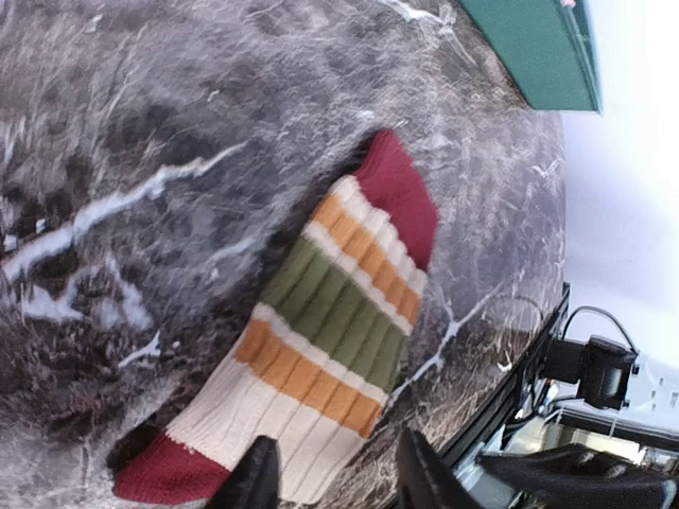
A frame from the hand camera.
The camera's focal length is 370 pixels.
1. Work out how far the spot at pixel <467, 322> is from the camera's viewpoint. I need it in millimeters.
268 mm.
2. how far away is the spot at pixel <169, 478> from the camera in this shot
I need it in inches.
4.1 in.
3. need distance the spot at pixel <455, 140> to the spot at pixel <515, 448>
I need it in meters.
0.489 m.
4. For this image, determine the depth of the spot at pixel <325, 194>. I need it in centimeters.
15.6 cm.
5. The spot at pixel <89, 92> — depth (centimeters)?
8.6 cm.
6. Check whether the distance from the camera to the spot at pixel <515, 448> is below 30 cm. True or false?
False.
